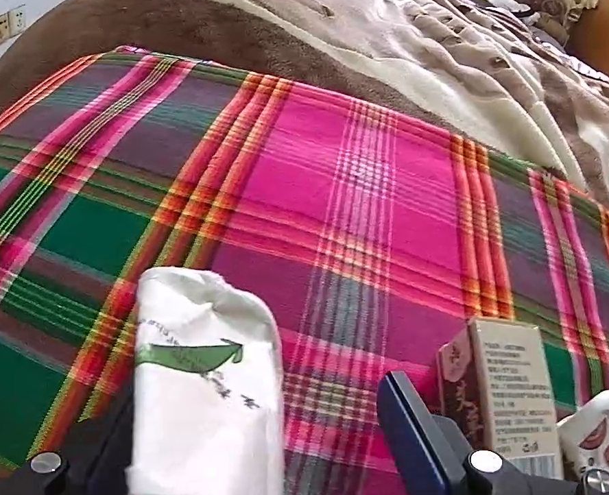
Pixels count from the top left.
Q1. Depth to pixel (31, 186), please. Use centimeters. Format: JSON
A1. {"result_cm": 15.7}

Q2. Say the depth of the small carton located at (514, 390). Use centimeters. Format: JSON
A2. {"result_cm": 11.6}

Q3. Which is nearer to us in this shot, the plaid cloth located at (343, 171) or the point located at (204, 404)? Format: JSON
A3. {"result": "point located at (204, 404)"}

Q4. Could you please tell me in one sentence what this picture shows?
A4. A robot's gripper is over a colourful plaid cloth, with a soft white item with a green print and a small printed box nearby.

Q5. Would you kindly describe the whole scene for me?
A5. A bright plaid cloth in pink, green, orange and purple covers the surface in front of the gripper. A white item with a green print is at the gripper's left side, and a small box with printed text stands to the right. Behind the cloth are plush brown and cream fabrics.

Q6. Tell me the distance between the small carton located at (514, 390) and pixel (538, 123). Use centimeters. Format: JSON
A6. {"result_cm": 52.2}

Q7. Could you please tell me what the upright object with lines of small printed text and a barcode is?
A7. A small box

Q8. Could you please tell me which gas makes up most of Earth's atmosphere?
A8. Nitrogen

